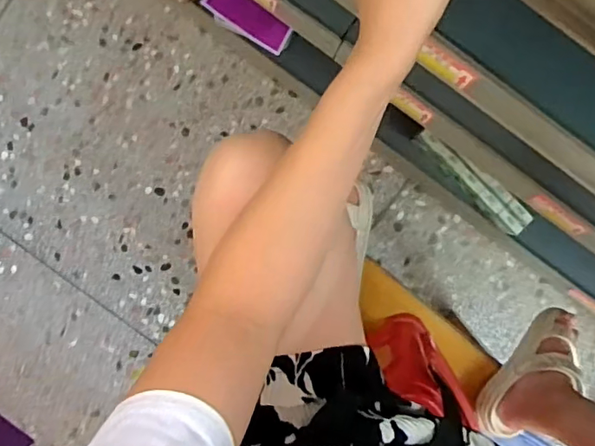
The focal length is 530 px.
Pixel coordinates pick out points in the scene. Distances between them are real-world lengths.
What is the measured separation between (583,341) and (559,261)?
32.9 cm

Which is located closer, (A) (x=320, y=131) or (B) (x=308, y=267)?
(A) (x=320, y=131)

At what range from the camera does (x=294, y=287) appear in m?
0.393

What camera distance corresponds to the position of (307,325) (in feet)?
1.488

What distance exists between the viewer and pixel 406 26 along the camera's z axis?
1.054ft

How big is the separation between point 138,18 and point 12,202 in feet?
1.831

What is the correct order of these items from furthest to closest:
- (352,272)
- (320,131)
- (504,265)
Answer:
(504,265) → (352,272) → (320,131)

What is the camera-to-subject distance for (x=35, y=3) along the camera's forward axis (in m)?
1.308

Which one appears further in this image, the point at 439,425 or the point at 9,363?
the point at 9,363

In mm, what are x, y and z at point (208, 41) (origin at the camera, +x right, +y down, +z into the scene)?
(-216, -441, 1286)

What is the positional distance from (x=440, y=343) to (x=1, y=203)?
1.118 m

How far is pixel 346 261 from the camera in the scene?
1.538 feet

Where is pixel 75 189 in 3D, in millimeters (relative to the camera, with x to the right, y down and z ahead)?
(-553, -84, 1326)

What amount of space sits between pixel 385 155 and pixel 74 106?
0.774 m

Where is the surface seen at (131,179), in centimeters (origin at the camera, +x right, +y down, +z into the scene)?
(-40.9, -10.7, 130.7)

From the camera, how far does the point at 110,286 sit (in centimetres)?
132.6

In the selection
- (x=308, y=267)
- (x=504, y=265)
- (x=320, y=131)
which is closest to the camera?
(x=320, y=131)

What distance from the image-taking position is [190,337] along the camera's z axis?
36.9 cm

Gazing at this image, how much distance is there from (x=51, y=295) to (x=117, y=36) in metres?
0.665

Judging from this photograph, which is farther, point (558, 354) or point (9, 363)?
point (9, 363)

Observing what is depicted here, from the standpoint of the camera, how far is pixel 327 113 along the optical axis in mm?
343

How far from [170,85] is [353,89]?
1046mm

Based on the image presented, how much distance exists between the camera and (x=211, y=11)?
1027mm
